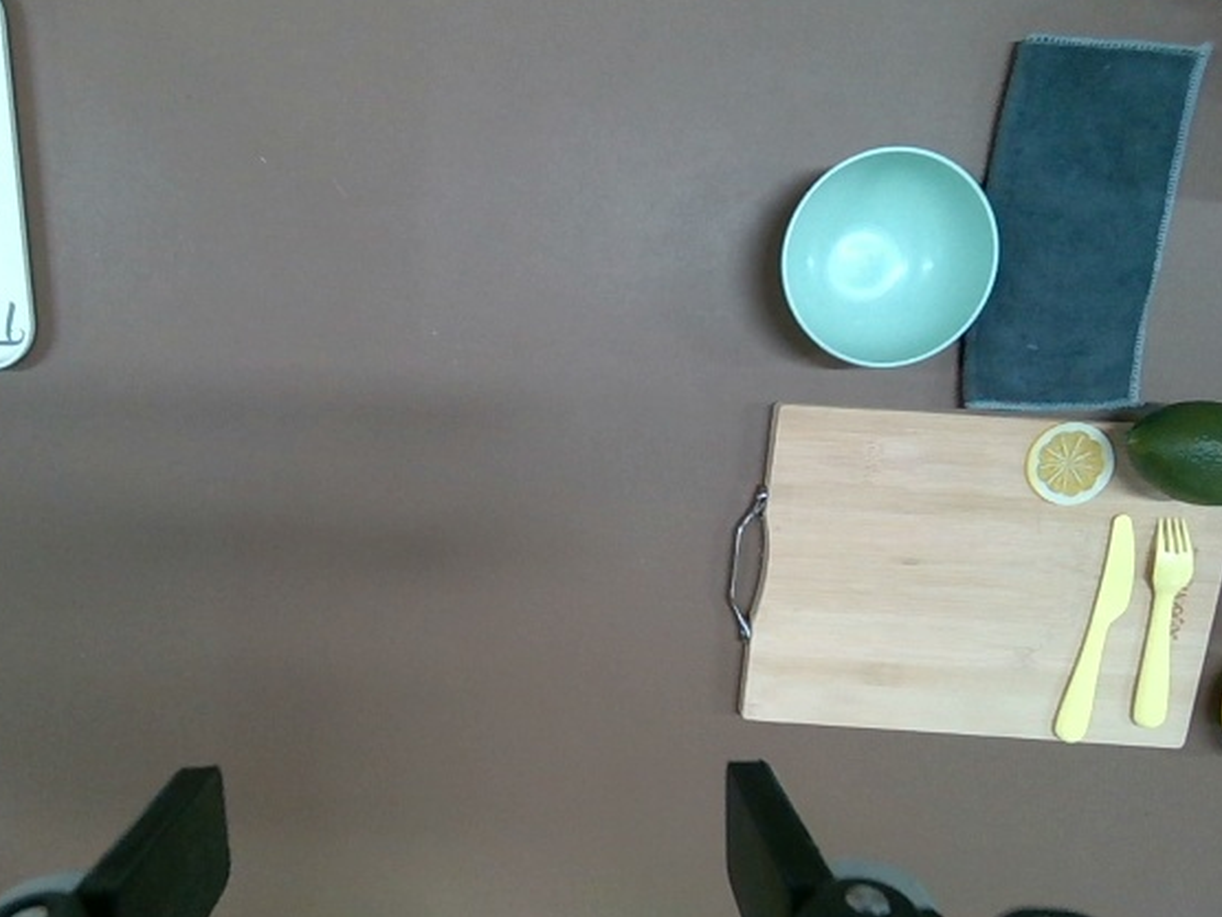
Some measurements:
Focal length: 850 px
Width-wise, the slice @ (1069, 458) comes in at 58 mm.
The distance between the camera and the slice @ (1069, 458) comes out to 581 mm.
